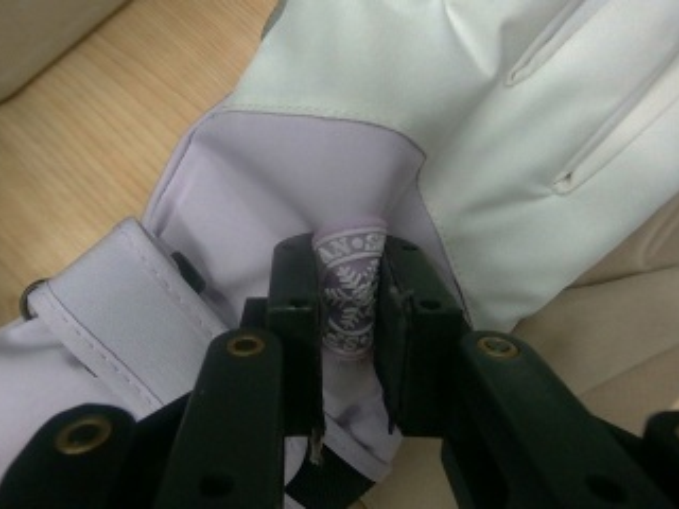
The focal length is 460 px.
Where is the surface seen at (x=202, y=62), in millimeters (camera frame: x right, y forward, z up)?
(-73, 238, 102)

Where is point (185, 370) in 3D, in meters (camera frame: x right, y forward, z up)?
(-0.043, 0.125, -0.032)

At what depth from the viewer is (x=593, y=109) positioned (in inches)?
4.25

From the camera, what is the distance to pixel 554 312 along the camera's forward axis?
0.648 ft

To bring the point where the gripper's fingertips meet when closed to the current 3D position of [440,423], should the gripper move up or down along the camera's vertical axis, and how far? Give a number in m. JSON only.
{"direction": "down", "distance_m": 0.023}

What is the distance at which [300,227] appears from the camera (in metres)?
0.112

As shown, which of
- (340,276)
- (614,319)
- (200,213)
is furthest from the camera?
(614,319)

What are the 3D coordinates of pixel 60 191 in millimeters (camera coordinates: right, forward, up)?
(-138, 215, 31)

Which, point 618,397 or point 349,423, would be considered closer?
point 349,423

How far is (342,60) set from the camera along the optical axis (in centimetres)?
9.8

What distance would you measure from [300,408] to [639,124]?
0.326 ft

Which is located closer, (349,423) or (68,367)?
(349,423)

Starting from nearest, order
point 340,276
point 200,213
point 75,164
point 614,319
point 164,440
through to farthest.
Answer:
point 164,440, point 340,276, point 200,213, point 614,319, point 75,164

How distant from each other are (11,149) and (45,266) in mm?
67

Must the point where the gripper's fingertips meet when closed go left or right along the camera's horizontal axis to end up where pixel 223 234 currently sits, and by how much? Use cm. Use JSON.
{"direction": "left", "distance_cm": 3.1}

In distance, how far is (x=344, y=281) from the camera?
0.096 meters

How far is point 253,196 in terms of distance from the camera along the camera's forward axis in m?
0.115

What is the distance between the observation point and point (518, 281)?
135 millimetres

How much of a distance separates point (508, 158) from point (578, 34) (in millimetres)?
29

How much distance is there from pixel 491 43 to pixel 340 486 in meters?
0.102

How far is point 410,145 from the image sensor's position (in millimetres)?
102

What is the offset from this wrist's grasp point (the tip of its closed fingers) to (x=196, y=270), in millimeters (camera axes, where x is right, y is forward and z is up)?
(-41, 20, 2)

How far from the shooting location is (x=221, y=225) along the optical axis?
0.124 metres

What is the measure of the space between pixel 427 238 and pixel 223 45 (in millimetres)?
178

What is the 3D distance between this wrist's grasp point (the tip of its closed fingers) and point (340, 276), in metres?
0.016

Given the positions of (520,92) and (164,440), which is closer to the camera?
(164,440)
